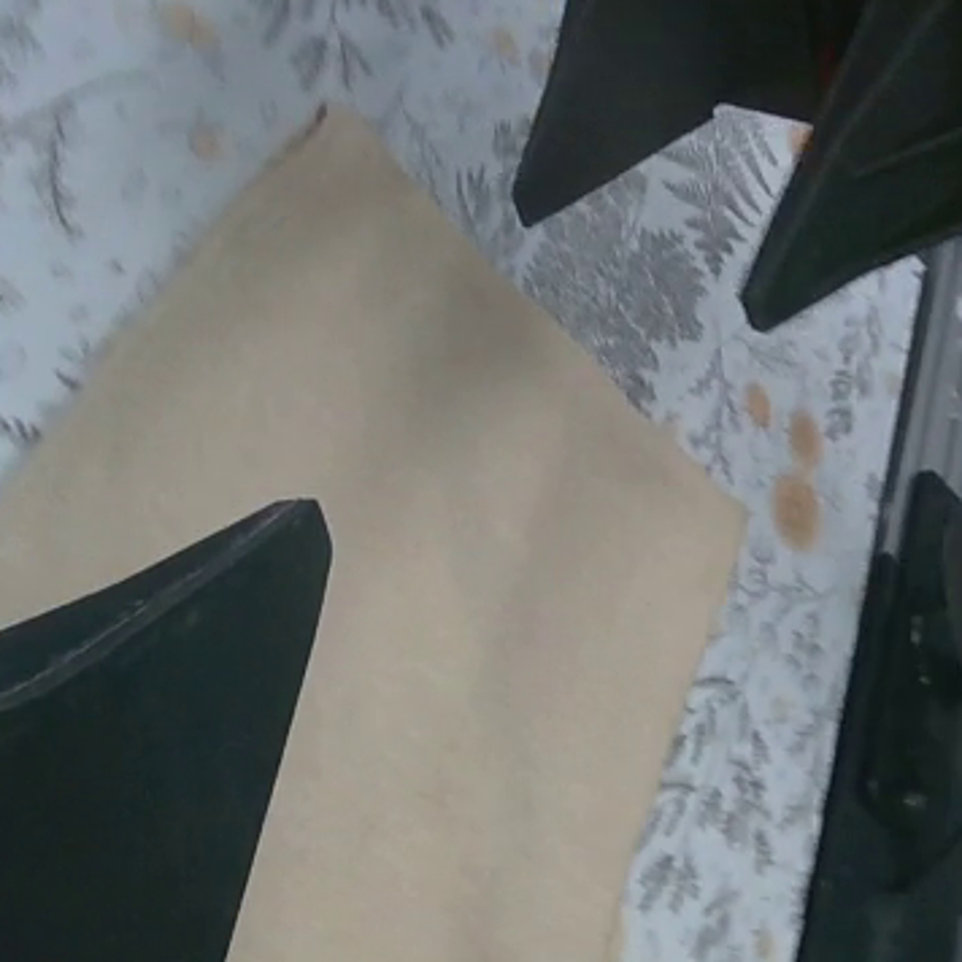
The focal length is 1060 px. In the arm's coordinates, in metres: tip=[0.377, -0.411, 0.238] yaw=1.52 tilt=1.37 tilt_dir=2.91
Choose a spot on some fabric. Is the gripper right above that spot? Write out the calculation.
Fabric: at (533, 544)
Spot straight below the gripper: (126, 686)
Offset right in the image ~ 0.137 m
Offset up in the image ~ 0.068 m
Image right, in the arm's axes = (cos(yaw), sin(yaw)) = (cos(1.52), sin(1.52)) = (0.051, 0.999)
Image up, in the arm's axes = (-sin(yaw), cos(yaw)) = (-0.999, 0.051)
Move = offset right * image right + offset up * image up = 0.137 * (0.051, 0.999) + 0.068 * (-0.999, 0.051) = (-0.061, 0.140) m
New position = tip + move = (0.377, -0.411) + (-0.061, 0.140) = (0.316, -0.271) m
Length of the move = sqrt((-0.061)**2 + 0.140**2) = 0.153 m
Lined up (within 0.02 m)? 0.153 >= 0.02, so no
